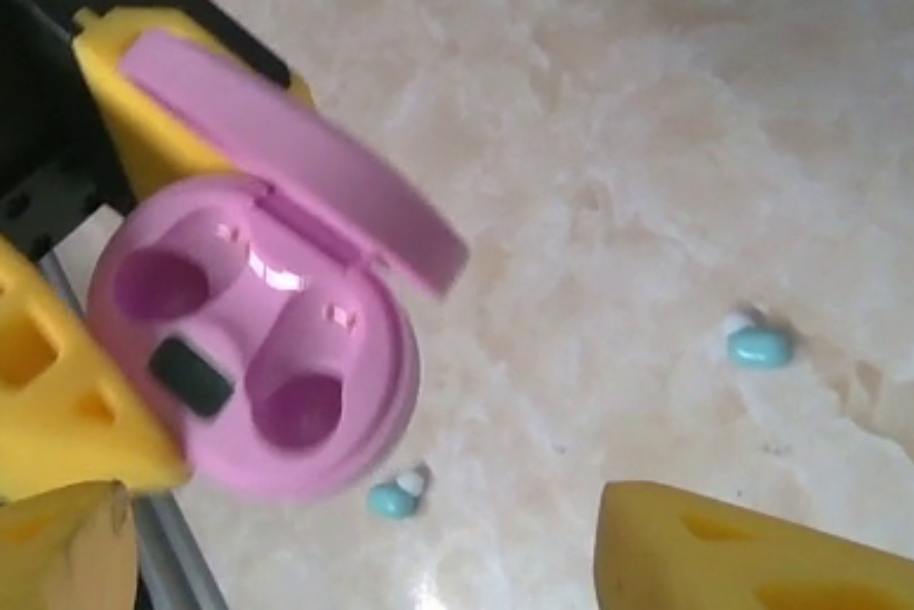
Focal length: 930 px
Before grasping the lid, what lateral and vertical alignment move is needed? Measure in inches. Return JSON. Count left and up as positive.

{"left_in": 0.4, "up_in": 1.1}

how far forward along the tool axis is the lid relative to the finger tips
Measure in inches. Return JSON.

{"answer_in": 1.4}

